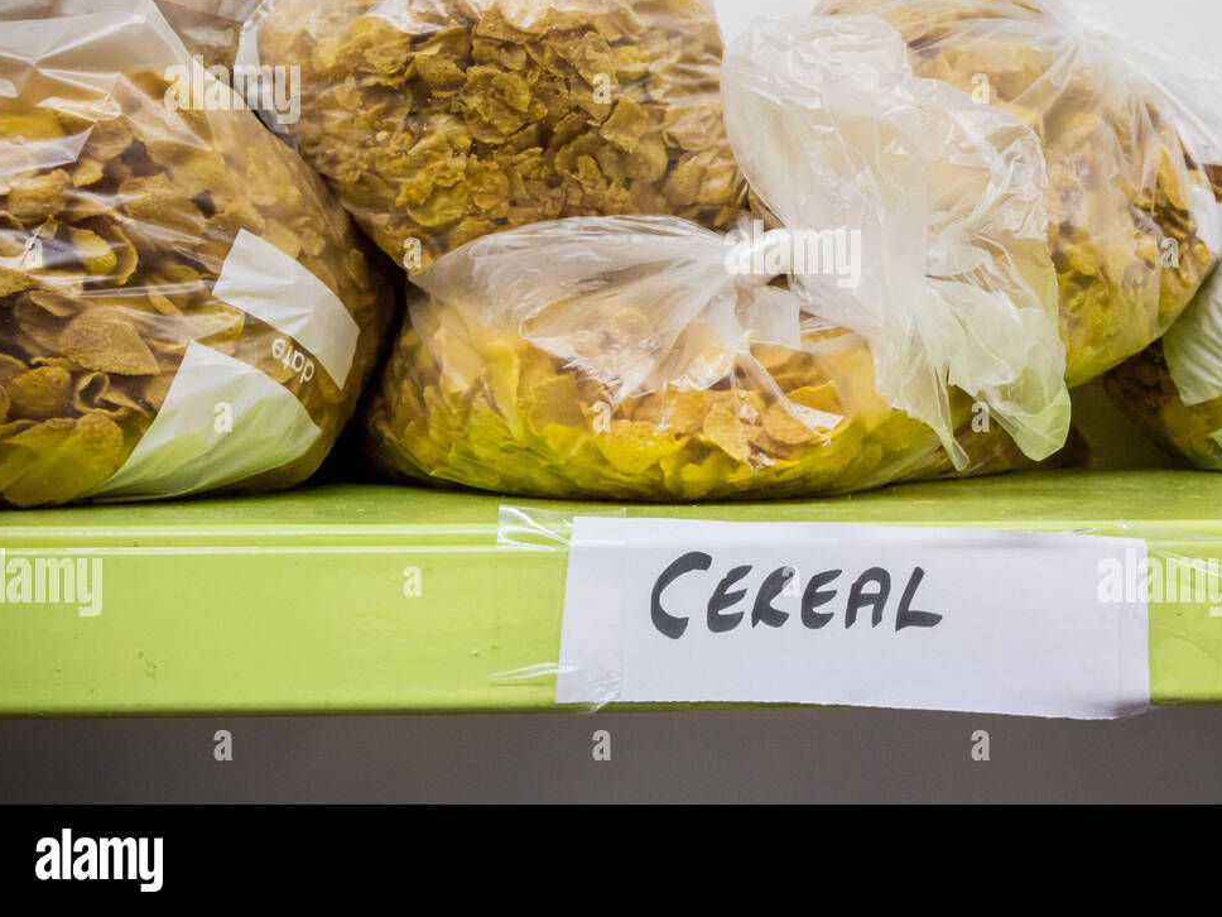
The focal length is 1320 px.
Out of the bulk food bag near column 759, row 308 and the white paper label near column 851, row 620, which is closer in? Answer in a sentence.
The white paper label is in front.
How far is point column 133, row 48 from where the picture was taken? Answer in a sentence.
It's 45.8 cm away.
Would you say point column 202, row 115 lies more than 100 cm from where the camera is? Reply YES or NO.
NO
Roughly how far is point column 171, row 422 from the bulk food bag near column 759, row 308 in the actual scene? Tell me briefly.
Looks like 20.3 cm.
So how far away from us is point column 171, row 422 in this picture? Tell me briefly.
44.0 cm.
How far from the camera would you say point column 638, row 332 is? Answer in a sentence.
The camera is 46.8 cm from point column 638, row 332.
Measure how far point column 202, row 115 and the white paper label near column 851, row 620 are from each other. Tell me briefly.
About 28.2 cm, straight-line.
